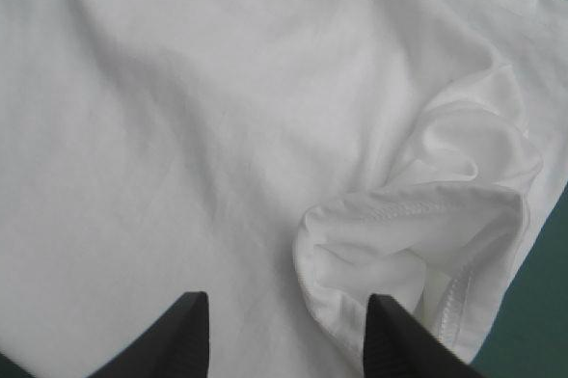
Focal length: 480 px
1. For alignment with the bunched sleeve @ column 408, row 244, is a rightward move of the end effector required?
yes
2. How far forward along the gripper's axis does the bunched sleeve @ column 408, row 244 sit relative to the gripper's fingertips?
about 10.2 cm
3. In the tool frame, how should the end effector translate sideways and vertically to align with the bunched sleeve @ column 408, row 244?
5.9 cm to the right / 2.6 cm down
